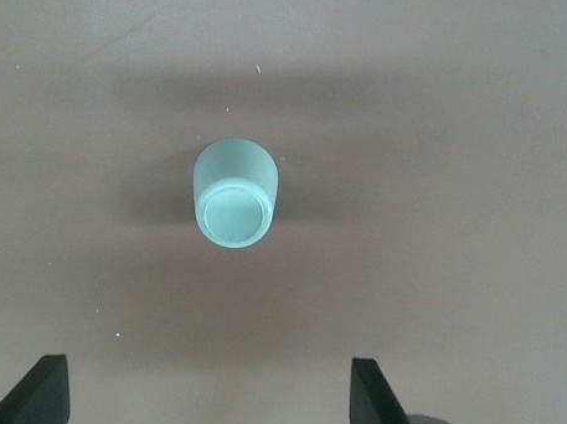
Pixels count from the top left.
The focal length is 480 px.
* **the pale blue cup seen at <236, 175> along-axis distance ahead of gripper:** 0.196 m
